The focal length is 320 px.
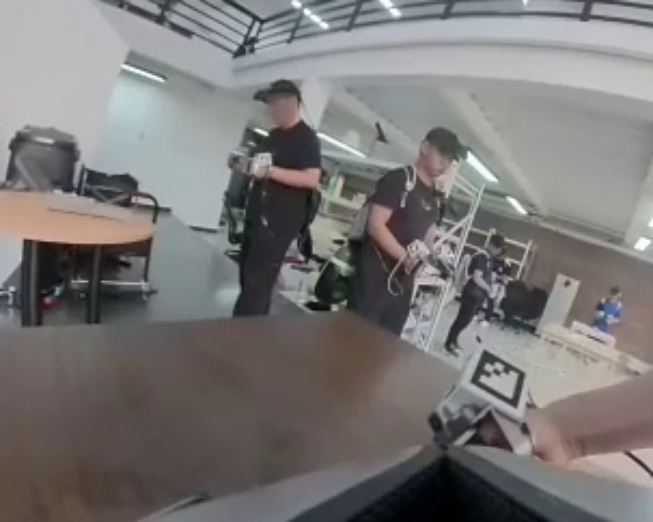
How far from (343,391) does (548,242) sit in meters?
6.144

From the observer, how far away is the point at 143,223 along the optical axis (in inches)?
63.94

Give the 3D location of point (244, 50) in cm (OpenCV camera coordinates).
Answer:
(-146.5, -332.4, 499.1)

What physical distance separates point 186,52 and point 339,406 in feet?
17.763

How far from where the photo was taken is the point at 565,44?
1.477m

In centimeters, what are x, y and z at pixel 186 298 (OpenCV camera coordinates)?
(-108.7, 27.6, 257.6)

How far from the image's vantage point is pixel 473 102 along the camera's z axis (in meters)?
2.869

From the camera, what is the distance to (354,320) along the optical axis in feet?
3.505

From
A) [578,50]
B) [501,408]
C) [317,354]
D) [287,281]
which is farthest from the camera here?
[287,281]

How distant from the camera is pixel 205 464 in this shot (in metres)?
0.402

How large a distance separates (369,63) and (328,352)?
9.251 ft

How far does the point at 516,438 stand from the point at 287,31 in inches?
206.82

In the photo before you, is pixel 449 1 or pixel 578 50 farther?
pixel 449 1

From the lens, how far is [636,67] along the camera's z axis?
1.201 meters

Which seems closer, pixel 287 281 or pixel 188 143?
pixel 287 281

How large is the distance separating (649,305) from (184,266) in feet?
22.901

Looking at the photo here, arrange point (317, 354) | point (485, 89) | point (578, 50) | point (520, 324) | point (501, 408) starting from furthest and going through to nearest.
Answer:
point (520, 324) → point (485, 89) → point (578, 50) → point (317, 354) → point (501, 408)

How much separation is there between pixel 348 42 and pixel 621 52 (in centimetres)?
237.9

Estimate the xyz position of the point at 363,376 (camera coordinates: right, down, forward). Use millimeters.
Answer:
(75, 261, 714)

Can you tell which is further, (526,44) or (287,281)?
(287,281)

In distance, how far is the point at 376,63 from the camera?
269.4 centimetres

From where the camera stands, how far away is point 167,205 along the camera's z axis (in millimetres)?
5672

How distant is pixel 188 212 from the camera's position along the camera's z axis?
590.3 centimetres
